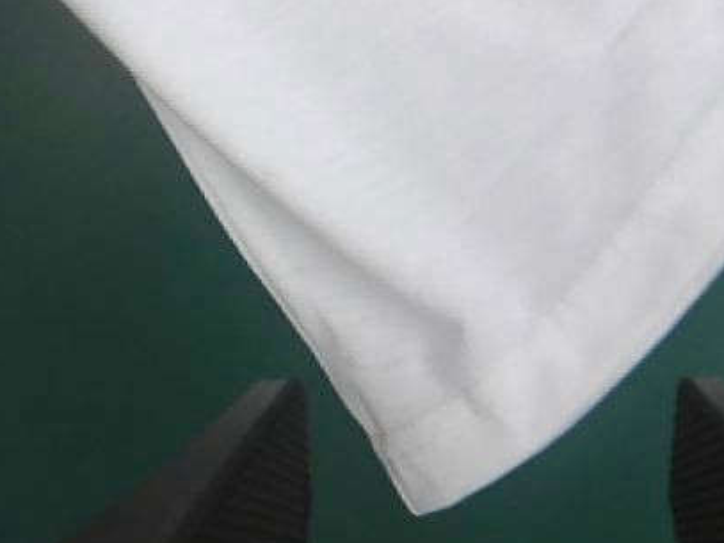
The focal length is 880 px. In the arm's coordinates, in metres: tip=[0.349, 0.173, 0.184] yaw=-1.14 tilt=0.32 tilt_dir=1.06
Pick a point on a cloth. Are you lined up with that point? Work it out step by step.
Cloth: pixel (488, 82)
Spot straight below the gripper: (554, 302)
Gap right in the picture: about -0.018 m
Gap up in the picture: about 0.054 m
Picture right, in the arm's axes = (cos(yaw), sin(yaw)) = (cos(-1.14), sin(-1.14)) = (0.418, -0.909)
Picture up, in the arm's axes = (-sin(yaw), cos(yaw)) = (0.909, 0.418)
Move = gap right * picture right + gap up * picture up = -0.018 * (0.418, -0.909) + 0.054 * (0.909, 0.418) = (0.042, 0.039) m
Target = tip + move = (0.349, 0.173) + (0.042, 0.039) = (0.391, 0.212) m
Length of the move = sqrt(0.042^2 + 0.039^2) = 0.057 m
Lined up (within 0.02 m)? 0.057 >= 0.02, so no
